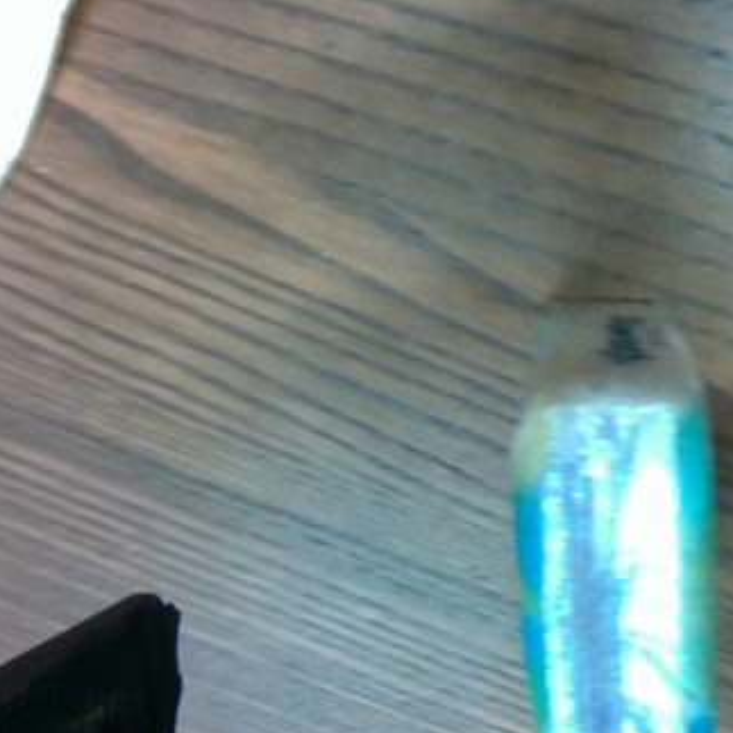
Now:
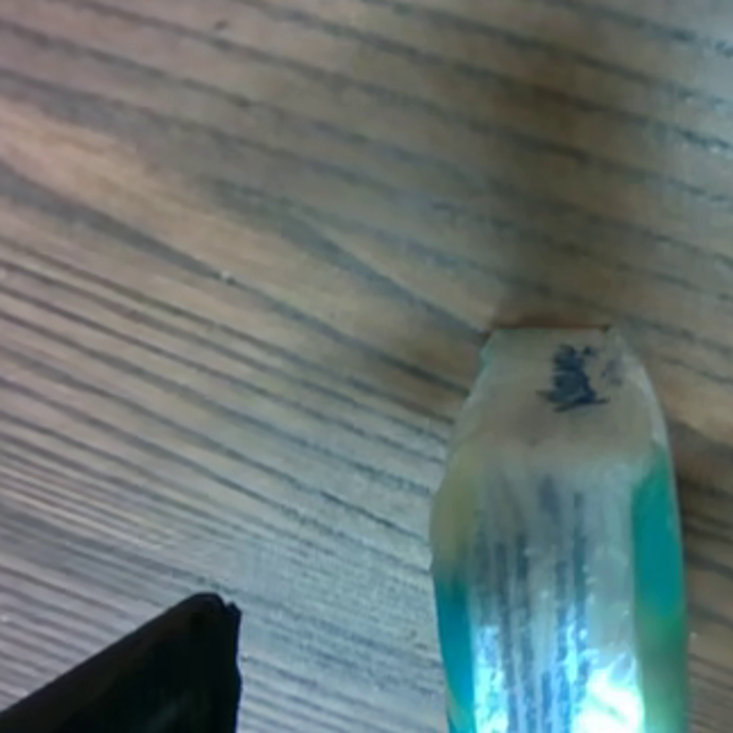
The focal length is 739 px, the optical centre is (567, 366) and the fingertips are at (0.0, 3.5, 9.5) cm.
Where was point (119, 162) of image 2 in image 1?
[240, 159]
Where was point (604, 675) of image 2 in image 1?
[649, 573]
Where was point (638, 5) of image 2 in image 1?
[679, 28]
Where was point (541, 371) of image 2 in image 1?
[597, 334]
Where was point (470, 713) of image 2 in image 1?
[541, 603]
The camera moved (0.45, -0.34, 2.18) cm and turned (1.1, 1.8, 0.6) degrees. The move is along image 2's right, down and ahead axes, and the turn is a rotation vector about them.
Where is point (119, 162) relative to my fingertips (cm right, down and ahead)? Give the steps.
Match in image 1: (240, 159)
Lens distortion: small
Corrected for the turn = (240, 159) rotated by (-1.1, -1.8, -0.6) degrees = (212, 175)
Shift in x = 212 - 119 = 93 px
Pixels from centre = 212 - 567 = -355 px
Depth = (focal length × move right - pixels from centre × move ahead) / shift = (739 × 0.45 - (-355) × 2.18) / 93 = (332.55 - (-773.9)) / 93 = 1106.45 / 93 = 11.9 cm
Right of the camera = (x - centre x) × depth / focal length = (119 - 567) × 11.9 / 739 = -7.2 cm
Down from the camera = (y - centre y) × depth / focal length = (162 - 366) × 11.9 / 739 = -3.3 cm
From the fingertips = (right, down, depth) - fingertips = (-7.2, -3.3, 11.9) - (0.0, 3.5, 9.5) = (-7.2, -6.8, 2.4) cm
Is that point where the fingertips would close? no
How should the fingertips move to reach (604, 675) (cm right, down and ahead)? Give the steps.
Match in image 1: (649, 573)
Lens distortion: small
Corrected for the turn = (649, 573) rotated by (-1.1, -1.8, -0.6) degrees = (628, 587)
Shift in y = 587 - 675 = -88 px
Pixels from centre = 587 - 366 = 221 px
Depth = (focal length × move down - pixels from centre × move ahead) / shift = (739 × (-0.34) - 221 × 2.18) / (-88) = (-251.26 - 481.78) / (-88) = -733.04 / (-88) = 8.3 cm
Right of the camera = (x - centre x) × depth / focal length = (604 - 567) × 8.3 / 739 = 0.4 cm
Down from the camera = (y - centre y) × depth / focal length = (675 - 366) × 8.3 / 739 = 3.5 cm
From the fingertips = (right, down, depth) - fingertips = (0.4, 3.5, 8.3) - (0.0, 3.5, 9.5) = (0.4, 0.0, -1.2) cm
Is that point where the fingertips would close? yes
